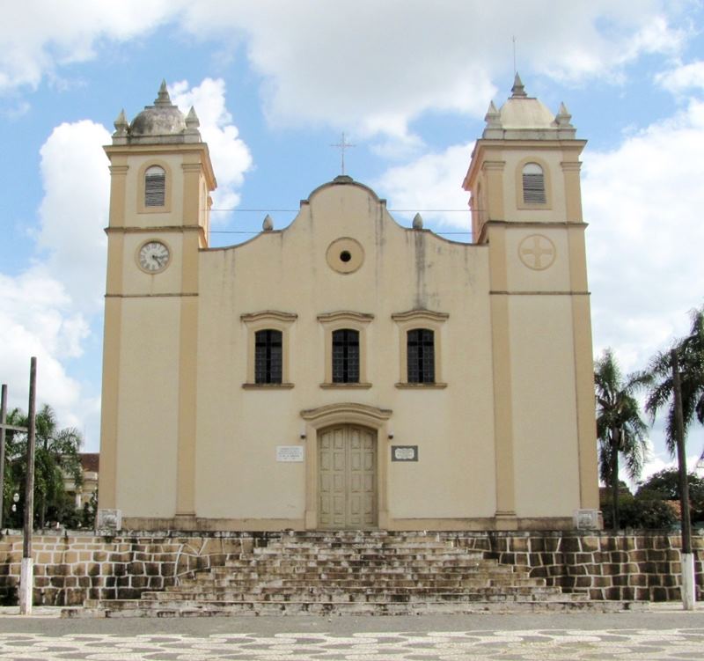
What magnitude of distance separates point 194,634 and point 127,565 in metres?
5.72

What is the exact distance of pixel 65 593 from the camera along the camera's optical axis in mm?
19062

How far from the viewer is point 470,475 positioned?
22781 mm

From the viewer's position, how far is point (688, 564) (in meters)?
18.6

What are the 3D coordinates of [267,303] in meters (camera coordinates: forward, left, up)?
(23.67, 1.97, 0.63)

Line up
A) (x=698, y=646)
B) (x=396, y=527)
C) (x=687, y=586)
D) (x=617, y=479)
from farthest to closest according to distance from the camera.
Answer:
(x=617, y=479) > (x=396, y=527) > (x=687, y=586) > (x=698, y=646)

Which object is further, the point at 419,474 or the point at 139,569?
the point at 419,474

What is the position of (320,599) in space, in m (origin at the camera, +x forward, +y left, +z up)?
(17.34, 0.53, -4.57)

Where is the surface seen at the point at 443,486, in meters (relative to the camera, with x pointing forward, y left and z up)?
(22.70, -2.04, -3.46)

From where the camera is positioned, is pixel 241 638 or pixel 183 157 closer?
pixel 241 638

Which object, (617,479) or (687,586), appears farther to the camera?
(617,479)

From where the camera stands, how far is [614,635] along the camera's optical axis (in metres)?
13.4

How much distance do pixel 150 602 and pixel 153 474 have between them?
19.7 ft

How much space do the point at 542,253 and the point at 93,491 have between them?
4677 centimetres

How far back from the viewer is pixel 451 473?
22.8 m

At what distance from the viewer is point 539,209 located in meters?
24.3

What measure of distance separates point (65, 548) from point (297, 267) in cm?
836

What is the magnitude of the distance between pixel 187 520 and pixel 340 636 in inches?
377

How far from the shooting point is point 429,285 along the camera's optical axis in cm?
2386

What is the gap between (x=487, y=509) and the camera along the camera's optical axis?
2262cm

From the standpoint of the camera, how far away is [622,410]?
3356 cm

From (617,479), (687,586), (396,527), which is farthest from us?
(617,479)

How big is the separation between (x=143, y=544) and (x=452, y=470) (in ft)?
23.4
